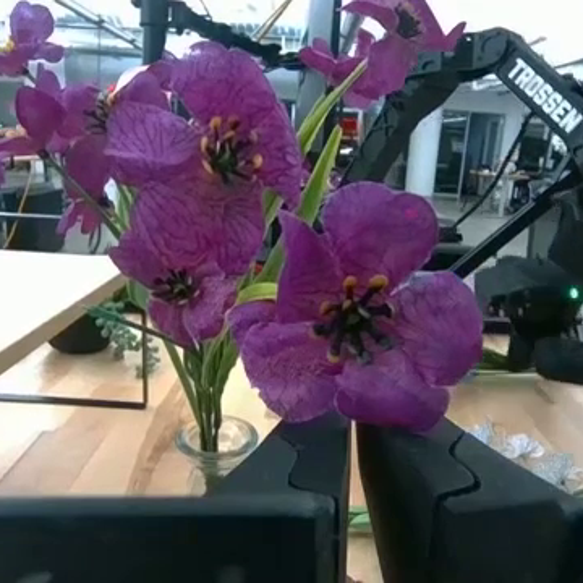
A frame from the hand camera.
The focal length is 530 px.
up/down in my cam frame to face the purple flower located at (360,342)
Up.
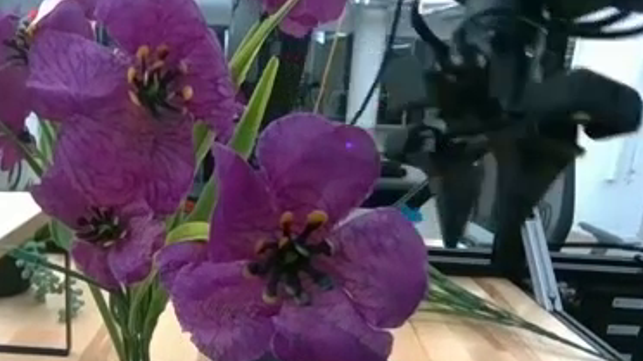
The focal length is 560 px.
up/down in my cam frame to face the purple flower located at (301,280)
Up.
